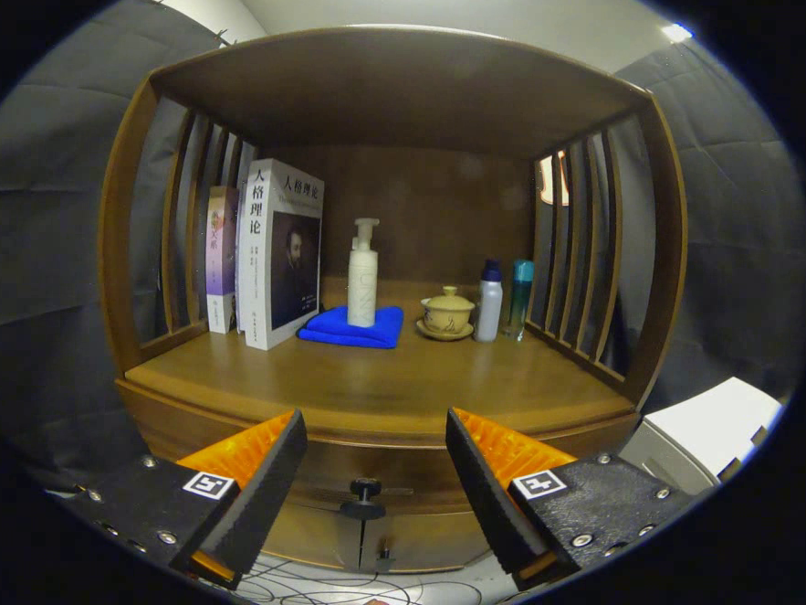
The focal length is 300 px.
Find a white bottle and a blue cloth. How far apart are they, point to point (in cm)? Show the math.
White bottle: at (364, 259), depth ≈ 42.5 cm
Blue cloth: at (328, 329), depth ≈ 40.3 cm
Difference across the image ≈ 12.3 cm
Depth difference = 42.5 - 40.3 = 2.2 cm
Total distance = √(difference across the image² + depth difference²) = √(12.3² + 2.2²) = 12.5 cm
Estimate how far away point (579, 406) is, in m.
0.221
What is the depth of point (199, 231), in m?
0.355
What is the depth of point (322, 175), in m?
0.506
